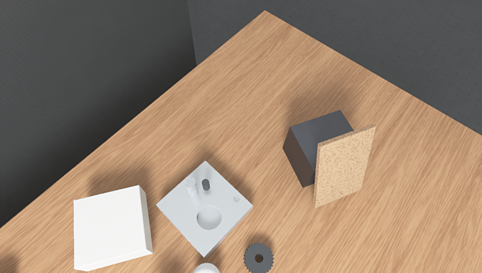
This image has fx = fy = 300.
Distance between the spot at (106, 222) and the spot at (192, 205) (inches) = 5
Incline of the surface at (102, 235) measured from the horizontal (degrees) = 0
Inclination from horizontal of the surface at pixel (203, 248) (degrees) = 0
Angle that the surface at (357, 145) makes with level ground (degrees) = 67
